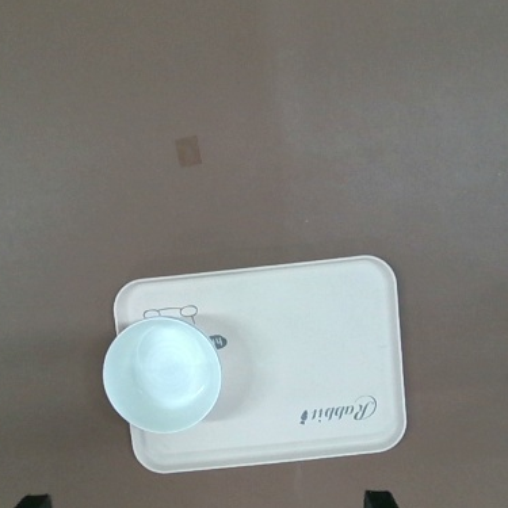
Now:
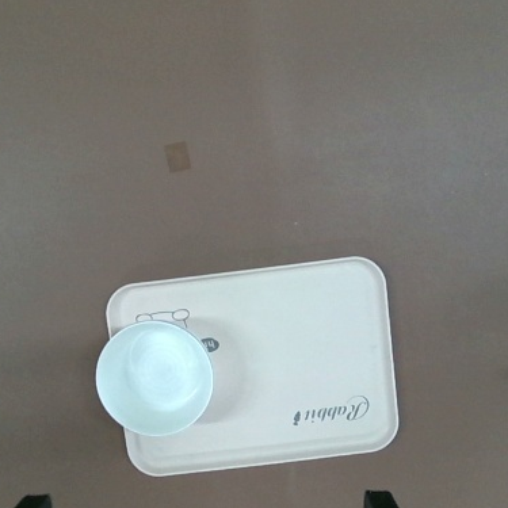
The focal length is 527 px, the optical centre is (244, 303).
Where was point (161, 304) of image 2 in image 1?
[169, 300]
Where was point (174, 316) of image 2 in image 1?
[182, 312]
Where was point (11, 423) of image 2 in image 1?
[16, 417]
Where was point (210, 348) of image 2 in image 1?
[218, 345]
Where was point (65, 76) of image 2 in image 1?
[76, 67]
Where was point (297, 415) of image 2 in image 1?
[304, 414]
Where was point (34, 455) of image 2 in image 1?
[38, 450]
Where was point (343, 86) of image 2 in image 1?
[357, 82]
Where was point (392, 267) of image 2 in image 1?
[402, 266]
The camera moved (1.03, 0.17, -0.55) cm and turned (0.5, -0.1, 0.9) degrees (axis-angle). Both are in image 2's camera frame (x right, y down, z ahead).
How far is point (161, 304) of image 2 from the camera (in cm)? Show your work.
In image 1: (169, 300)
Lens distortion: small
With the camera's turn undone = (169, 300) rotated by (-0.5, 0.1, -0.9) degrees = (170, 306)
Shift in x = 170 - 161 = 9 px, too small to triangulate
Depth ~ 57.8 cm
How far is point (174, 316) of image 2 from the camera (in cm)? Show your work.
In image 1: (182, 312)
Lens distortion: small
With the camera's turn undone = (182, 312) rotated by (-0.5, 0.1, -0.9) degrees = (183, 318)
Shift in x = 183 - 174 = 9 px, too small to triangulate
Depth ~ 57.9 cm
